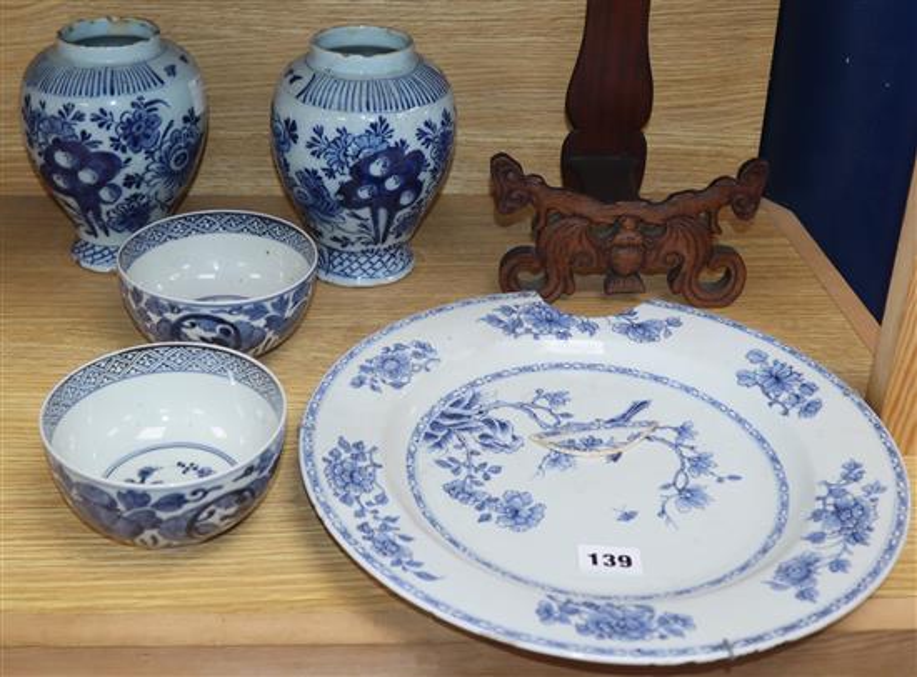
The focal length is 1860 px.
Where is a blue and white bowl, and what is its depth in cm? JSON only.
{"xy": [164, 441], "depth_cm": 121.2}
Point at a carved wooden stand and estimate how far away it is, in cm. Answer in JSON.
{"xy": [624, 237], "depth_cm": 132.4}
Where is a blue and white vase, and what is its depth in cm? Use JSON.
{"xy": [364, 147], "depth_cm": 129.7}
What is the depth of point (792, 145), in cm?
164.4
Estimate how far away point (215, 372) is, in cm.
121.3
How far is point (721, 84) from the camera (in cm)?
148.0
